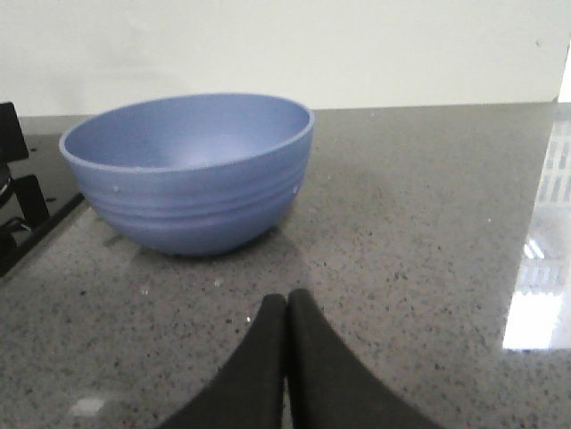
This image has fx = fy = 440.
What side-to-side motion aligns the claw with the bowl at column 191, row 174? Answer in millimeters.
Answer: 44 millimeters left
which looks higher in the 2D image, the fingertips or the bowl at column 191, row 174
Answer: the bowl at column 191, row 174
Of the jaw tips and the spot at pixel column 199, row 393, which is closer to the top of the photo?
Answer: the jaw tips
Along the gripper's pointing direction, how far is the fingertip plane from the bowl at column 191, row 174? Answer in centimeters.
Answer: 9.5 centimeters
